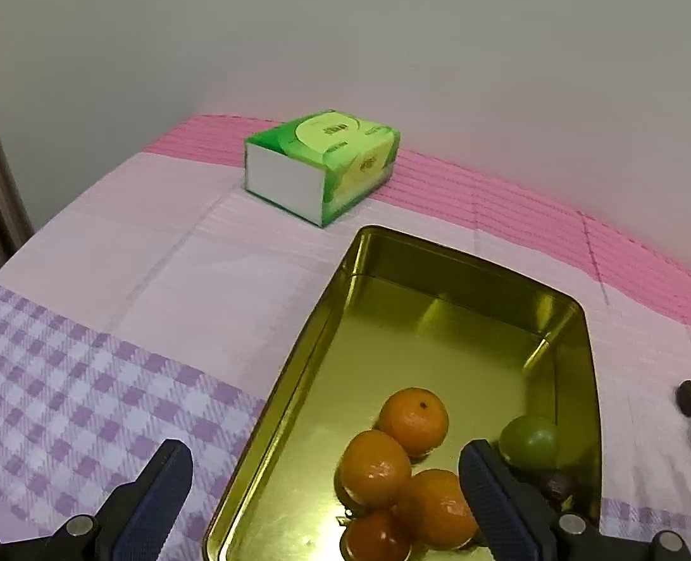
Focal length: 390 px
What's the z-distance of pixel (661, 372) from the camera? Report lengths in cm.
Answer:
About 28.1 centimetres.
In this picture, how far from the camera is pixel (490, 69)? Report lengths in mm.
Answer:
About 400 millimetres.
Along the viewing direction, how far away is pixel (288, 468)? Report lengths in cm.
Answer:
About 18.7 centimetres.
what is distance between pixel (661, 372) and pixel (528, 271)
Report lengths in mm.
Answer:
About 174 millimetres.
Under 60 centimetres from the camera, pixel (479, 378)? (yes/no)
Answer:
Yes.
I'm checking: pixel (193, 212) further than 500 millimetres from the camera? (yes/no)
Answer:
No.
